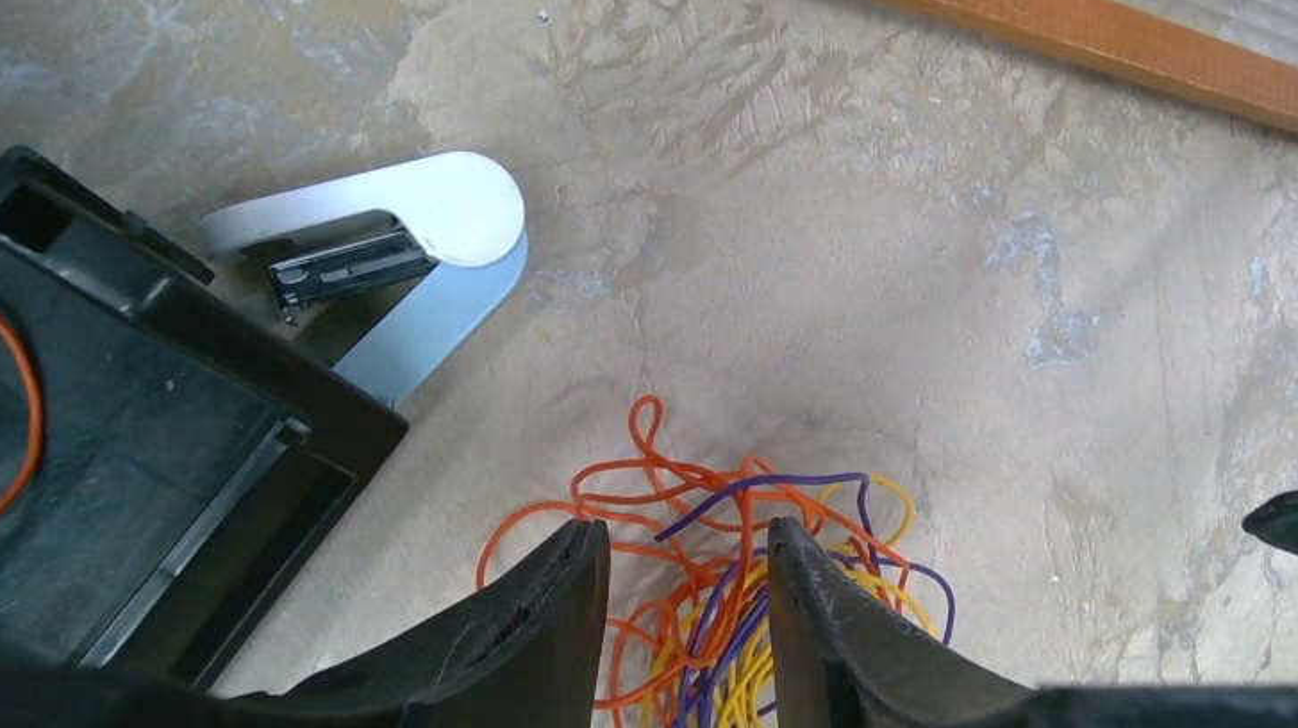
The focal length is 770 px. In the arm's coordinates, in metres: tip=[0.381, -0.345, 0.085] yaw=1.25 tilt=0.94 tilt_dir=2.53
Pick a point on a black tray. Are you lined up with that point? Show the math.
Black tray: at (154, 436)
Going straight down, the gripper lands at: (604, 509)
Error right in the image ≈ -0.103 m
Error up in the image ≈ 0.018 m
Image right, in the arm's axes = (cos(yaw), sin(yaw)) = (cos(1.25), sin(1.25)) = (0.315, 0.949)
Image up, in the arm's axes = (-sin(yaw), cos(yaw)) = (-0.949, 0.315)
Move = error right × image right + error up × image up = -0.103 × (0.315, 0.949) + 0.018 × (-0.949, 0.315) = (-0.050, -0.092) m
Goal = tip + move = (0.381, -0.345) + (-0.050, -0.092) = (0.331, -0.437) m
Distance to move = √((-0.050)² + (-0.092)²) = 0.105 m
Lined up (within 0.02 m)? 0.105 ≥ 0.02, so no
